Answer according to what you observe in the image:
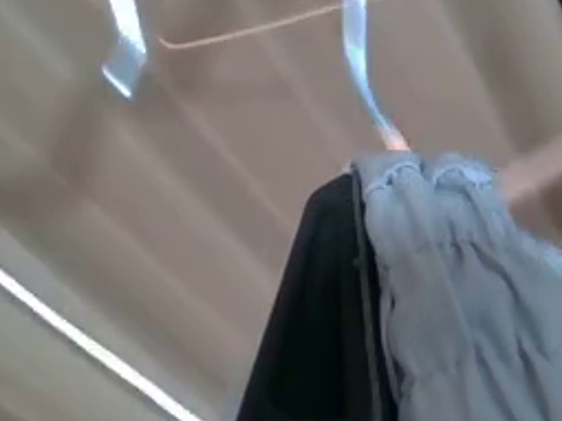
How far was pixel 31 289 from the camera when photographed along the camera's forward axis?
0.810 metres

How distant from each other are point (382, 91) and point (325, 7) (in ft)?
0.496

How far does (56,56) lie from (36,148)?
102mm

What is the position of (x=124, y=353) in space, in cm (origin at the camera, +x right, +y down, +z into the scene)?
(-19.0, 17.7, 89.7)

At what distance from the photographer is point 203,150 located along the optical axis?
0.895 meters

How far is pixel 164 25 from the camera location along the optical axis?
816 millimetres

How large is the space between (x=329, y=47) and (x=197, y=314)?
39.3 cm

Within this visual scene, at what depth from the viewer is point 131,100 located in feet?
2.694

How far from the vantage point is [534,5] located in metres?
1.128

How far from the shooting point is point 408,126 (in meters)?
1.058

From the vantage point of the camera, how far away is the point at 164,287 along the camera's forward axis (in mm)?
919

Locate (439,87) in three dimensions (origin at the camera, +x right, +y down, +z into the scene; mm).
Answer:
(237, -182, 1068)

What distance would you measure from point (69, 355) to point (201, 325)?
0.621 ft

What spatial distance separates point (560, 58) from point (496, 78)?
15.8 cm

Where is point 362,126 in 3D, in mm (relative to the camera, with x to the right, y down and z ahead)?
(115, -115, 1002)

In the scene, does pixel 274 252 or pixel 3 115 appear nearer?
pixel 3 115

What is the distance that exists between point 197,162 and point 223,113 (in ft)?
0.221

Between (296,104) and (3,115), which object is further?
(296,104)

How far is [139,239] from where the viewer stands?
2.878 ft

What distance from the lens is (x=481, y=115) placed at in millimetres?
1128

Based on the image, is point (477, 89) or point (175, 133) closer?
point (175, 133)
